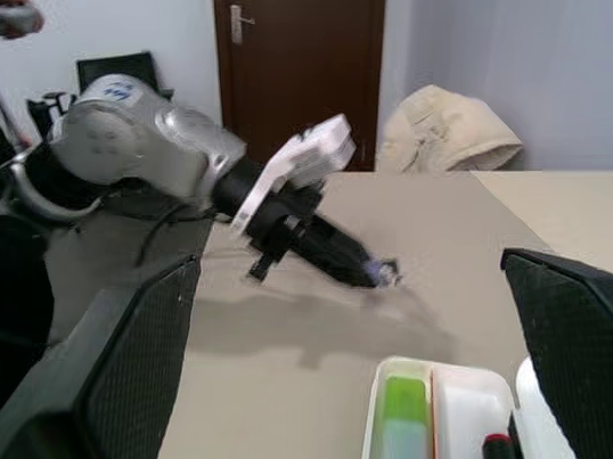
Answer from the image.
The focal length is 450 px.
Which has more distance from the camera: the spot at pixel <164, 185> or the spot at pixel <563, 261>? the spot at pixel <164, 185>
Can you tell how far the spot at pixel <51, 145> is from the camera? 0.324 m
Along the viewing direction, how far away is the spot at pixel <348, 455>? 0.264 m
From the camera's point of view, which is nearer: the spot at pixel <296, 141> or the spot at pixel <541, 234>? the spot at pixel <296, 141>
